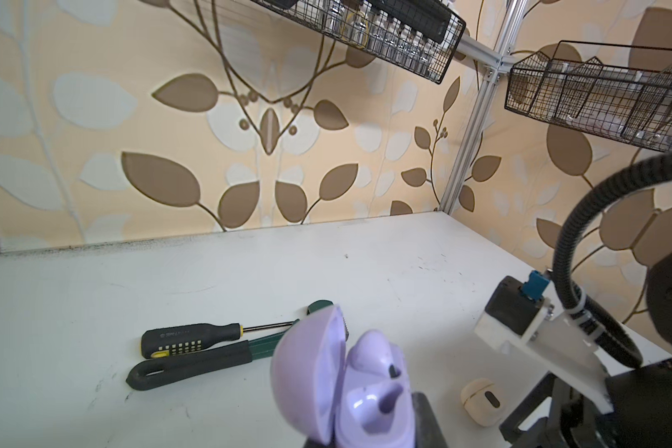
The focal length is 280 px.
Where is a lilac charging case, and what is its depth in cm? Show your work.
Pixel: (344, 400)
Endpoints: (308, 437), (406, 367)
Size in the image = sqrt((406 - 308)**2 + (437 - 367)**2) = 120 px
Real size ~ 3.2 cm
Depth = focal length * real size / size in the image = 280 * 3.2 / 120 = 7.5 cm
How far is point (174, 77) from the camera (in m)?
0.40
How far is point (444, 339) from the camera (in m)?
0.42
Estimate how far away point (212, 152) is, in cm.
47.1
